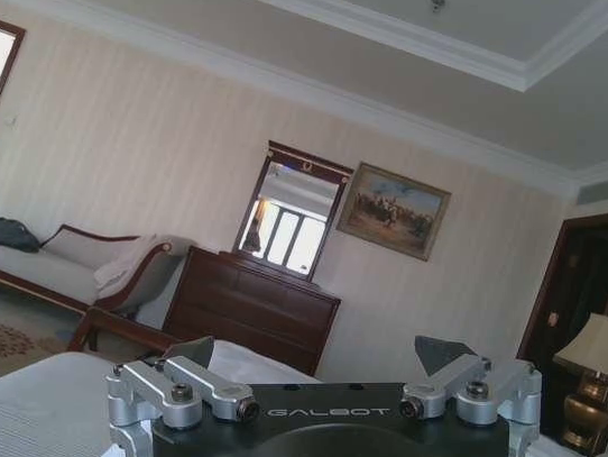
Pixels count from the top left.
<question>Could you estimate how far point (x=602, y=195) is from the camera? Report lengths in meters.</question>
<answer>~3.322 m.</answer>
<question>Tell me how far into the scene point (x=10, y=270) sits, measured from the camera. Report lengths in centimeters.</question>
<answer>~287.9 cm.</answer>
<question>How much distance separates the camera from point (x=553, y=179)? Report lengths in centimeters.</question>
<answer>~374.0 cm.</answer>
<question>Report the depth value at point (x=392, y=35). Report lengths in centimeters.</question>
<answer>~277.5 cm.</answer>
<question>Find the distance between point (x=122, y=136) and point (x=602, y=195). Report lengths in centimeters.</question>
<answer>~379.0 cm.</answer>
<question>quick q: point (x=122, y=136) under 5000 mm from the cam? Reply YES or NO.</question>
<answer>YES.</answer>
